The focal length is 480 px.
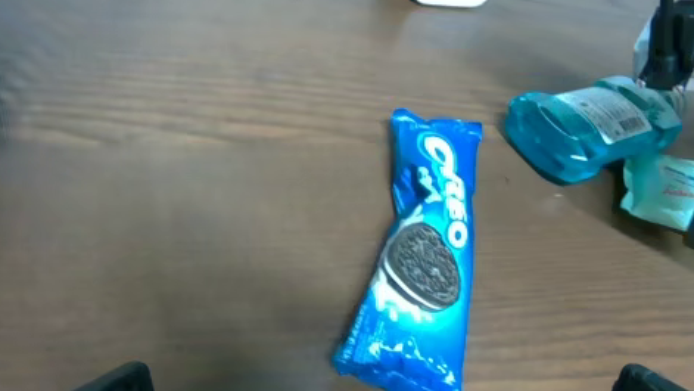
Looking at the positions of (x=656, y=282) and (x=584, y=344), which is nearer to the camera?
(x=584, y=344)

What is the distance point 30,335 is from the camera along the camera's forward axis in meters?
0.208

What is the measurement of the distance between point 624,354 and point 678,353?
36 mm

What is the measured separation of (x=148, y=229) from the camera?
0.254 meters

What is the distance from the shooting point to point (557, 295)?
26.6 cm

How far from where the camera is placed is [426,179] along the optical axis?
0.878 feet

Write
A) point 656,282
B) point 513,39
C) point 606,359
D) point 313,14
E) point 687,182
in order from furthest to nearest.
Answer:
point 513,39 > point 313,14 > point 687,182 > point 656,282 > point 606,359

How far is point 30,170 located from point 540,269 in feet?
0.956

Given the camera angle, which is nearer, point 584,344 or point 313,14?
point 584,344

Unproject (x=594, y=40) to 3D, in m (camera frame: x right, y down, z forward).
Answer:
(0.263, -0.164, 0.498)

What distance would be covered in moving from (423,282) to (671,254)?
0.198 m

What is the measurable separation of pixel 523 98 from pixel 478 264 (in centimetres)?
13.5

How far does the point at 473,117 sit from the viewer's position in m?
0.370

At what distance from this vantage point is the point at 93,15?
0.375m

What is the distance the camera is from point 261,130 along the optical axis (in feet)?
1.049

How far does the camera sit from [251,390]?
0.207m

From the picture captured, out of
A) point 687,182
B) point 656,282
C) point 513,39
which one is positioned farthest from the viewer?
point 513,39

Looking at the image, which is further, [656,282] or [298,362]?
[656,282]

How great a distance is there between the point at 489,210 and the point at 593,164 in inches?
3.27

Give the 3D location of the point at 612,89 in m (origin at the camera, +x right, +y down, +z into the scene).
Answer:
(0.209, -0.084, 0.366)

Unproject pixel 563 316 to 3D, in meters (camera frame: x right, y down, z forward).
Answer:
(0.122, 0.068, 0.257)

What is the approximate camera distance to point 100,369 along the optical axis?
0.204 m

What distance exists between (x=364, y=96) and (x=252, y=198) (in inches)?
5.19
